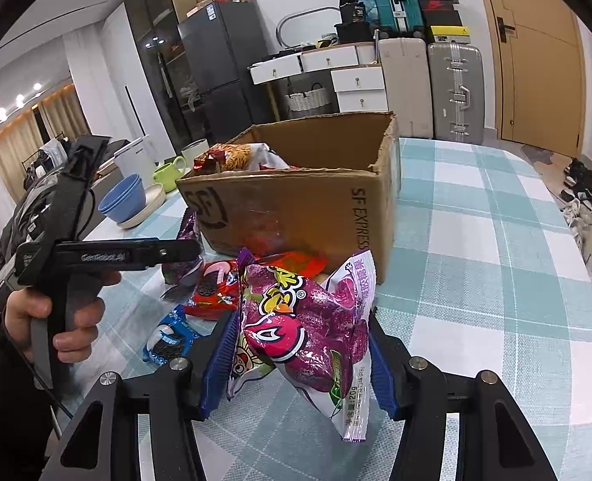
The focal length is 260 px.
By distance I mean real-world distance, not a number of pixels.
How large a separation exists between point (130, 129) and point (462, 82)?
4.377 meters

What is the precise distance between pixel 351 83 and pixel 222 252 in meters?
1.939

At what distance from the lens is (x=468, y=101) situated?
1.298 metres

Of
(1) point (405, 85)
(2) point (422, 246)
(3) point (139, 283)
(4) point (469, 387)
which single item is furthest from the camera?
(1) point (405, 85)

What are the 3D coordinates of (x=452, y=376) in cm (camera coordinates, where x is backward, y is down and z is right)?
(-6.6, 4.7, 5.4)

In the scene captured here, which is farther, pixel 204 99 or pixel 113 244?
pixel 204 99

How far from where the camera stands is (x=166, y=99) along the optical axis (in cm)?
283.0

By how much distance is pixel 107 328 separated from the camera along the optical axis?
0.914 feet

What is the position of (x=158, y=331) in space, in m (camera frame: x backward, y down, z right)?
(-0.213, 0.089, -0.136)

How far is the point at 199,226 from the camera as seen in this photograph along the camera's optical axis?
301mm

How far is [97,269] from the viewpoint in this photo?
131 millimetres

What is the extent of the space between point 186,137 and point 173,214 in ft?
10.868

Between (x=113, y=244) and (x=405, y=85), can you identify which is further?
(x=405, y=85)

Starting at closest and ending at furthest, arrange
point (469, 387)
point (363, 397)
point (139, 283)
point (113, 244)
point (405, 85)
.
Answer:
point (469, 387) < point (363, 397) < point (113, 244) < point (139, 283) < point (405, 85)

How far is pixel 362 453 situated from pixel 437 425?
0.130 m

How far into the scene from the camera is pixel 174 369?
68 mm

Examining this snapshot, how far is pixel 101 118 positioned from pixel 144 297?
4.205m

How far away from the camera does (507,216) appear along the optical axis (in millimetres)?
268

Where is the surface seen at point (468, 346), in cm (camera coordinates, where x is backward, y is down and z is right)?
(-16.5, 8.8, 14.7)

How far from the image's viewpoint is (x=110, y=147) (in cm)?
184.9

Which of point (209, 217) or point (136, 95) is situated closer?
point (209, 217)

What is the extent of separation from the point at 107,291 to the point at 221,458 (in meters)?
0.350

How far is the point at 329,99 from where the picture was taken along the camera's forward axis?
207.7 centimetres
